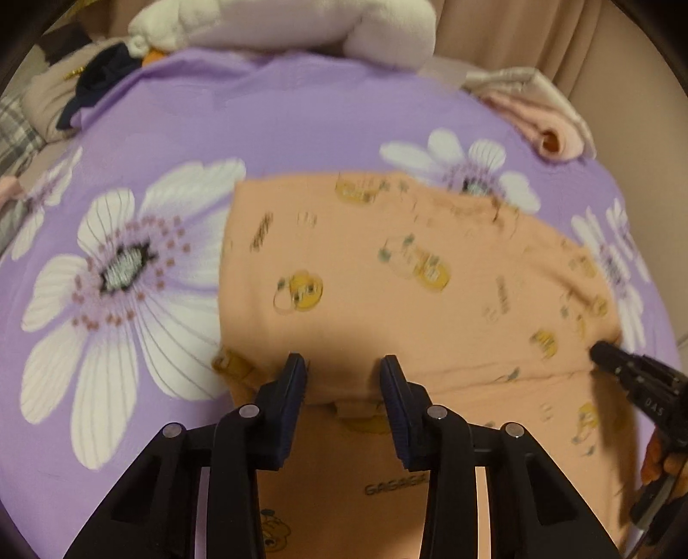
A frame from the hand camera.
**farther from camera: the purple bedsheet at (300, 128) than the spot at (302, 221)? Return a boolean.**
true

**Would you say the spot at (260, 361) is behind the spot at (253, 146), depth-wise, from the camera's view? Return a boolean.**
false

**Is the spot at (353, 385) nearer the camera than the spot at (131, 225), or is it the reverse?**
spot at (353, 385)

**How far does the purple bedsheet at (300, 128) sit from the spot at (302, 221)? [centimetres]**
16.2

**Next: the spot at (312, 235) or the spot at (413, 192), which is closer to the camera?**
spot at (312, 235)

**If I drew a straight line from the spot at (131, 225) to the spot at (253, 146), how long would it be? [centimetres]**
14.2

